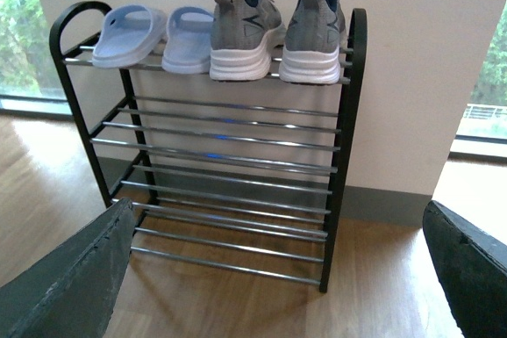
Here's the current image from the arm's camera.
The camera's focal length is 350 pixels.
**Where is the black shoe rack @ (x=348, y=135) left-right relative to the gripper fingers, and how far?**
13.6 centimetres to the right to line up with the black shoe rack @ (x=348, y=135).

**How far does the hand need to go straight ahead to be even with the black shoe rack @ (x=348, y=135)?**
37.0 centimetres or so.

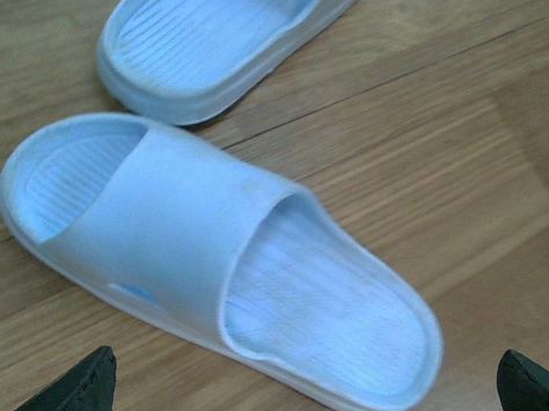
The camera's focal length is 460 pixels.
**Where is the lengthwise slipper @ (x=212, y=34) left-right relative to the gripper fingers, and how far?**
4.1 centimetres to the left to line up with the lengthwise slipper @ (x=212, y=34).

**How far does the hand need to go straight ahead to be even with the angled slipper @ (x=212, y=254)?**
8.2 centimetres or so.

